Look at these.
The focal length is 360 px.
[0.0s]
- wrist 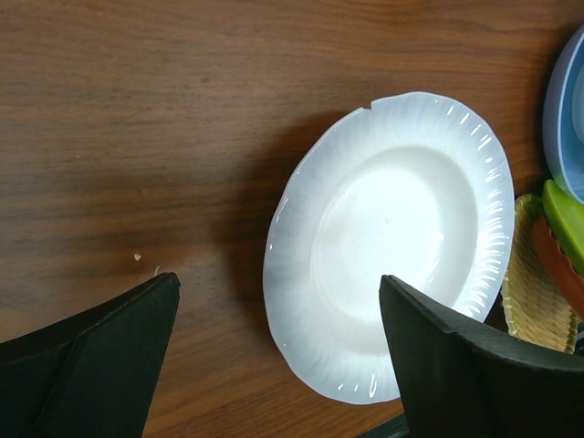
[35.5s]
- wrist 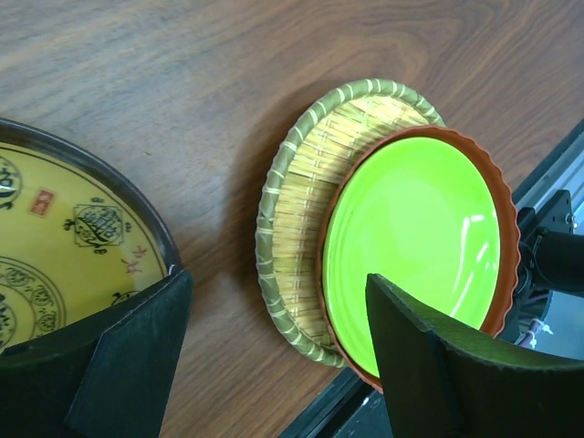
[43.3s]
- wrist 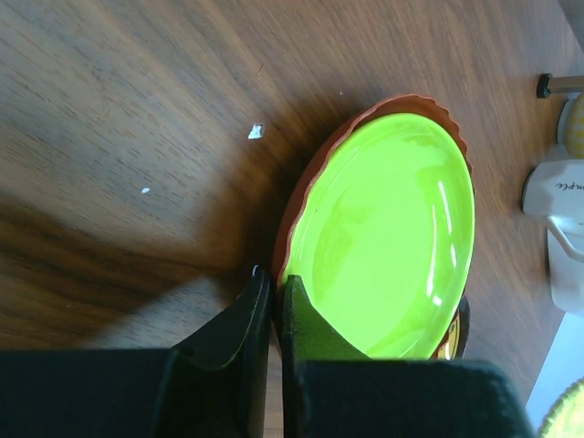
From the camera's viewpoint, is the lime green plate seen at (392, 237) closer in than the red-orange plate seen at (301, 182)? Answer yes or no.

no

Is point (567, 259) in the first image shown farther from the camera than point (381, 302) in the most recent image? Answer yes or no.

yes

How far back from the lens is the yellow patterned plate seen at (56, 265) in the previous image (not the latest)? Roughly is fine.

6 inches

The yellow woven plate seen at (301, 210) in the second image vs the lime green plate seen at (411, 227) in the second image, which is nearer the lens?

the yellow woven plate

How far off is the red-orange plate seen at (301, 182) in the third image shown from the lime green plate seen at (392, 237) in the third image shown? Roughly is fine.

3 inches

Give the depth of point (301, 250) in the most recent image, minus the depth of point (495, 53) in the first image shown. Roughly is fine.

-6 inches

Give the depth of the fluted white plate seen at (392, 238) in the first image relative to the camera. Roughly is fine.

10 inches

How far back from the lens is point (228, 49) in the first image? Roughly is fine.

8 inches

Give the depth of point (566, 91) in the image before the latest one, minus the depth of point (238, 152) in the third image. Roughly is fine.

10 inches

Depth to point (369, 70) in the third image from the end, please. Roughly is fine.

10 inches

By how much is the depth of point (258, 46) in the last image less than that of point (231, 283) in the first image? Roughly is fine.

3 inches

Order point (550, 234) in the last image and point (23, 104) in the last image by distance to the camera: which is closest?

point (23, 104) in the last image

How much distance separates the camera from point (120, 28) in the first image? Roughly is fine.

7 inches

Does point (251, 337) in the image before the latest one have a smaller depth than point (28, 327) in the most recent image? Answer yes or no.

no

